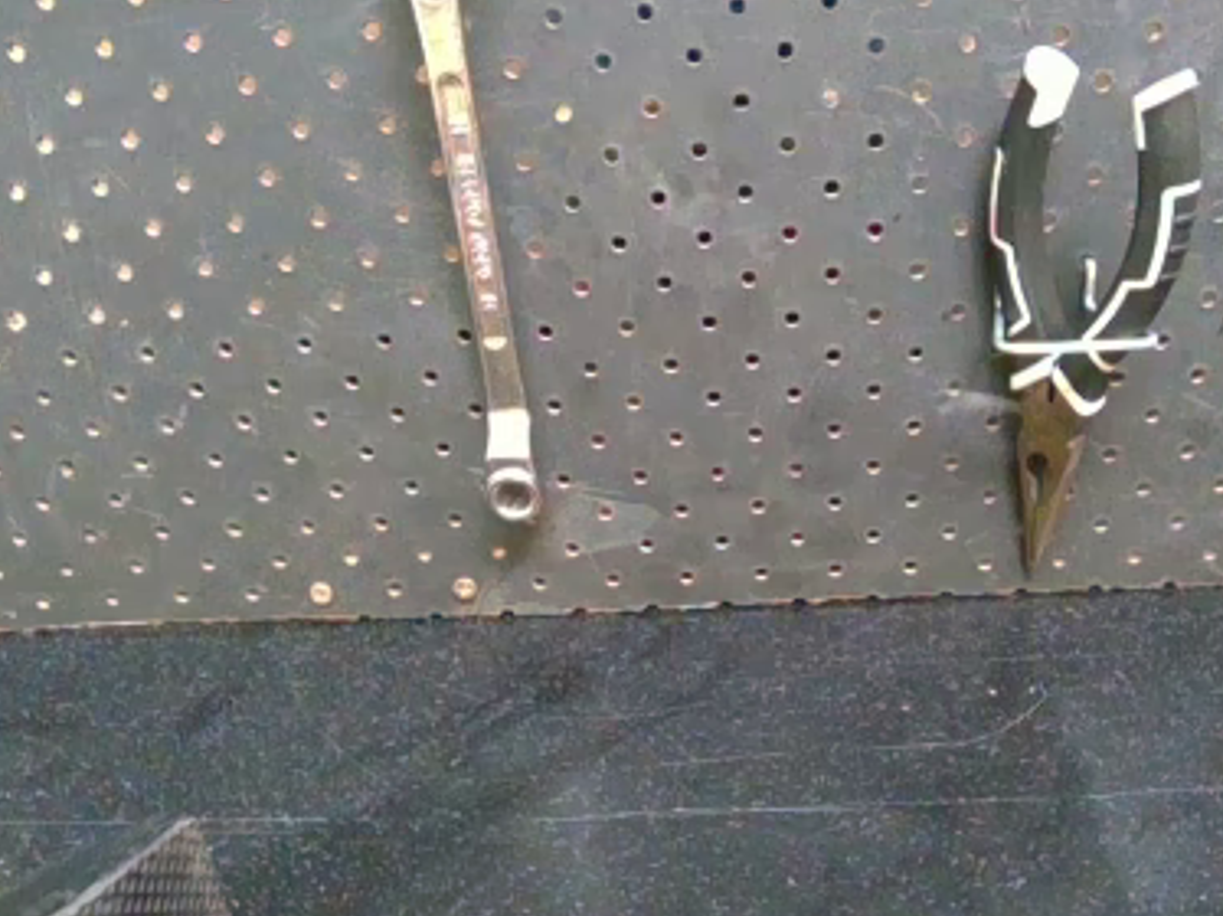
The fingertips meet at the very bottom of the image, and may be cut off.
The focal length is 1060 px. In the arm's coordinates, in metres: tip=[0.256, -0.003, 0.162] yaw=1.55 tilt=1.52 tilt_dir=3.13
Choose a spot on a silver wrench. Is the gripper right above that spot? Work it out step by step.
Silver wrench: at (462, 188)
Where the gripper would land: below the image
Gap right in the image ≈ -0.084 m
Gap up in the image ≈ 0.233 m
Image right, in the arm's axes = (cos(yaw), sin(yaw)) = (cos(1.55), sin(1.55)) = (0.021, 1.000)
Image up, in the arm's axes = (-sin(yaw), cos(yaw)) = (-1.000, 0.021)
Move = gap right × image right + gap up × image up = -0.084 × (0.021, 1.000) + 0.233 × (-1.000, 0.021) = (-0.235, -0.079) m
New position = tip + move = (0.256, -0.003) + (-0.235, -0.079) = (0.021, -0.082) m
Distance to move = √((-0.235)² + (-0.079)²) = 0.248 m
Lined up (within 0.02 m)? 0.248 ≥ 0.02, so no
